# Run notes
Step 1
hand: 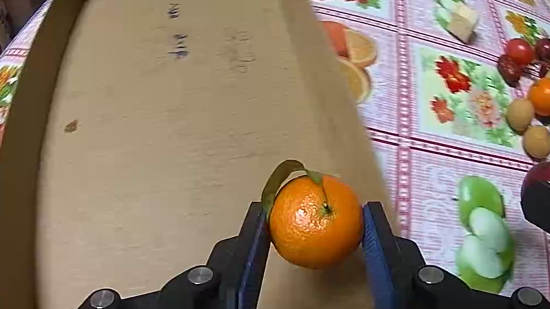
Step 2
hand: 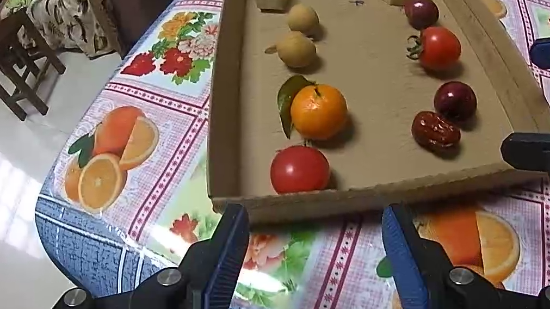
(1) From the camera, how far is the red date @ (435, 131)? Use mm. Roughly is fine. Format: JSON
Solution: {"value_mm": 191}
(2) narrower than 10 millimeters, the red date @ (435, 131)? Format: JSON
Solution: {"value": false}
